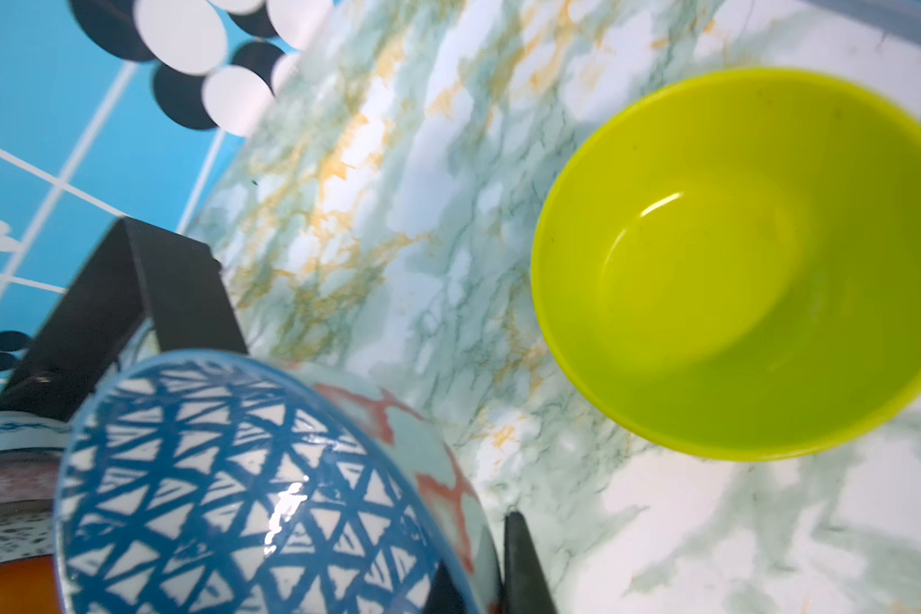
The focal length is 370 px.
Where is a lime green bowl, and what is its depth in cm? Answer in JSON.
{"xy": [757, 253], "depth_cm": 14.6}
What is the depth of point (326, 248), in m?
0.252
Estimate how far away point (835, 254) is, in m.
0.128
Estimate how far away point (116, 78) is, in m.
0.285
